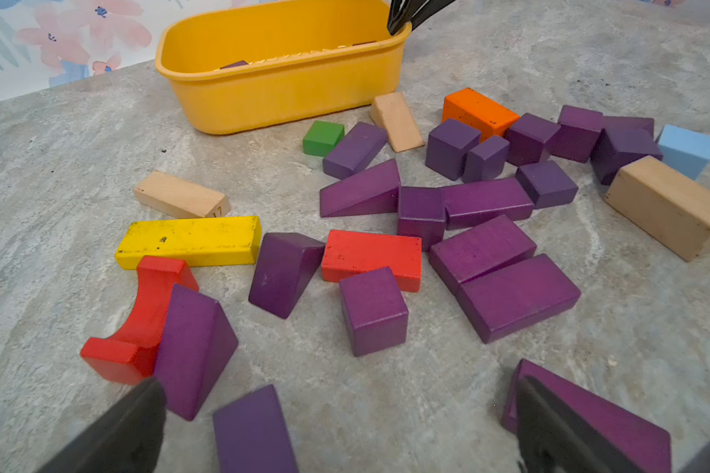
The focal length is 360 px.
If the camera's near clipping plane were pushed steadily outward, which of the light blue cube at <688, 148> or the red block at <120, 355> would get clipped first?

the red block

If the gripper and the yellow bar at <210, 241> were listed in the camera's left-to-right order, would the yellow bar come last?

no

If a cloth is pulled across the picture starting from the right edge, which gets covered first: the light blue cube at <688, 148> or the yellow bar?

the light blue cube

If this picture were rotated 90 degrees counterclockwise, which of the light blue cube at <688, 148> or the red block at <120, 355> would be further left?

the light blue cube

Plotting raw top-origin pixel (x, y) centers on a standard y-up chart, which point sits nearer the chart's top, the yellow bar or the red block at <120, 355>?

the red block

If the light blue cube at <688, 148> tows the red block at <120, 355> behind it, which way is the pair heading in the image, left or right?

right

